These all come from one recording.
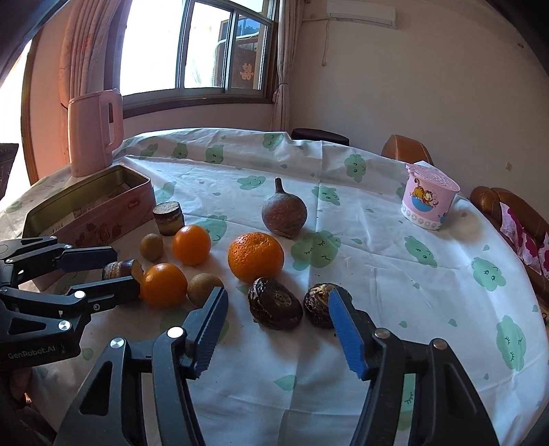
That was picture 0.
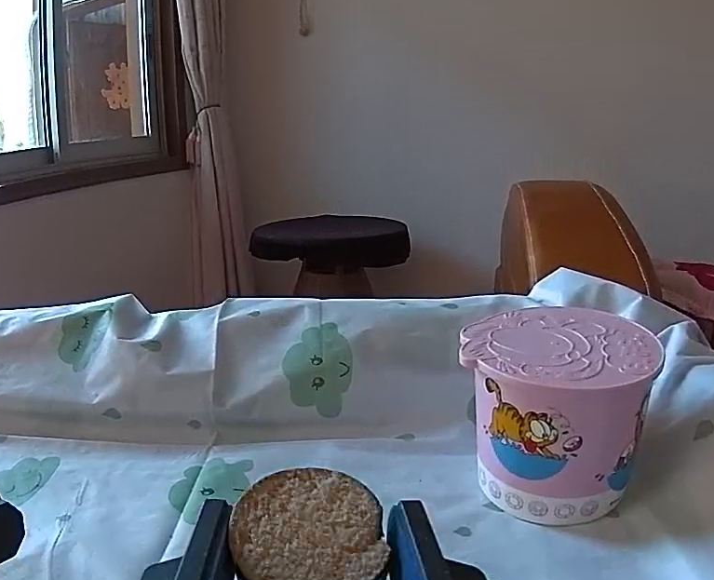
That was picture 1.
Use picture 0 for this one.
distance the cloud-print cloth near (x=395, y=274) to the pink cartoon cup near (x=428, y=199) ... 15.9 centimeters
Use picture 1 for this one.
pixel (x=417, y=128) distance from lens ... 235.1 centimeters
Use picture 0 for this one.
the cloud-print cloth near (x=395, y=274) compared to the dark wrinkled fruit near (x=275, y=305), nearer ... the dark wrinkled fruit
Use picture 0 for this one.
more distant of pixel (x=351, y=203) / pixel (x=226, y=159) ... pixel (x=226, y=159)
